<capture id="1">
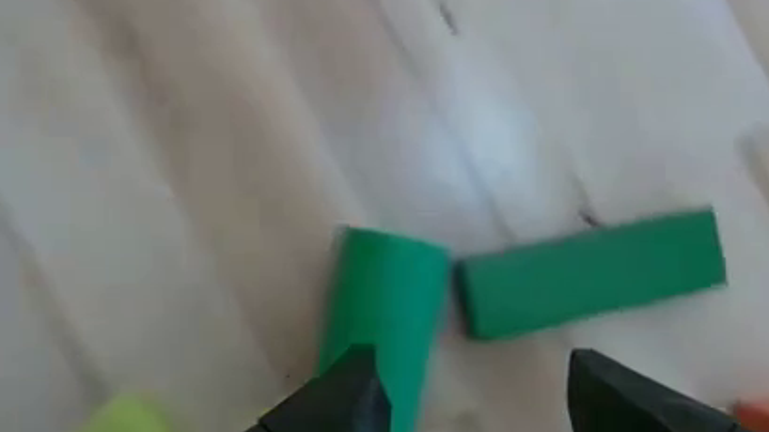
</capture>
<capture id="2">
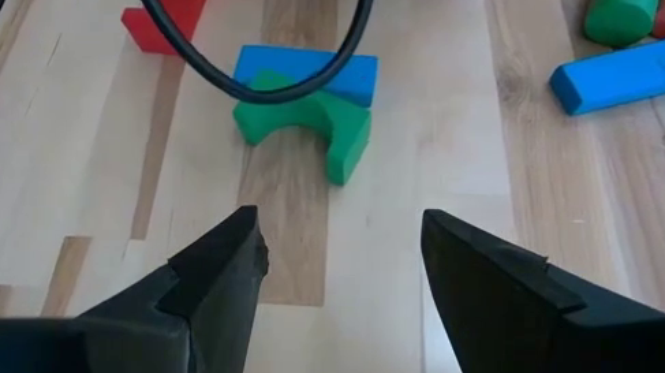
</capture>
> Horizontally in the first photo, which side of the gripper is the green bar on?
right
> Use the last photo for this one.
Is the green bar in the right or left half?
right
